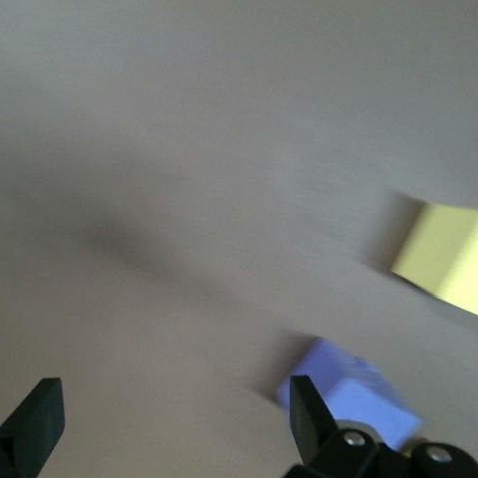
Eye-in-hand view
If the robot picked up the yellow block @ [460, 253], it would carry it to the blue-purple block @ [356, 393] by moving it to the left in the frame.
The vertical direction in the picture that takes the blue-purple block @ [356, 393] to the yellow block @ [460, 253] is up.
